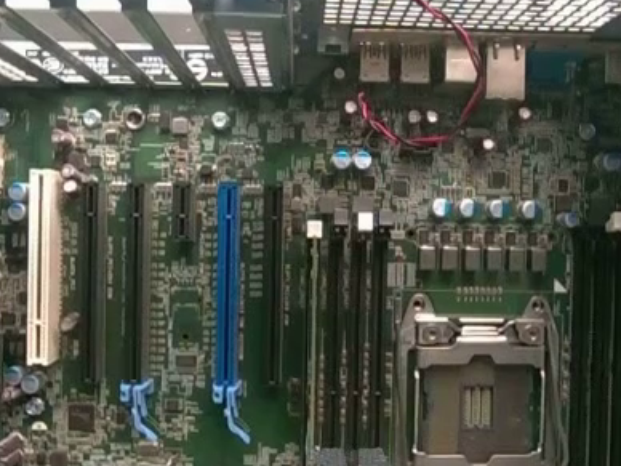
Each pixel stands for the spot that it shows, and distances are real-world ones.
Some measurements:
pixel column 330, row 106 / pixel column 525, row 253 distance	0.11 m
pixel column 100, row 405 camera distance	0.30 m
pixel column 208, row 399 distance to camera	0.30 m
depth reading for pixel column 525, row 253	0.29 m
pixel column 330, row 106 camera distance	0.30 m
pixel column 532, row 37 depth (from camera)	0.26 m
